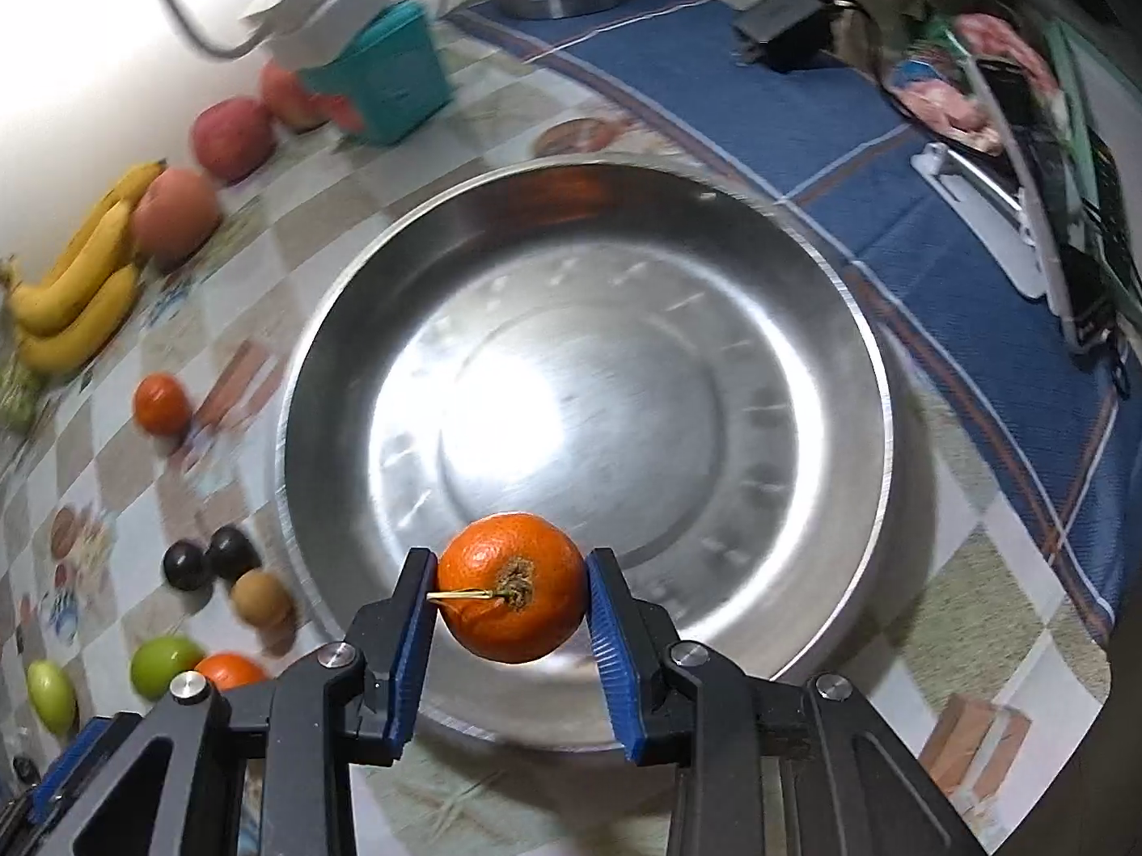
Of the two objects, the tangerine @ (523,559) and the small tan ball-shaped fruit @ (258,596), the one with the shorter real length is the small tan ball-shaped fruit.
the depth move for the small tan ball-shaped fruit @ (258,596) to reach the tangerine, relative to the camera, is closer
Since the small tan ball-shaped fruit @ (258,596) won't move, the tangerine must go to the left in the image to meet it.
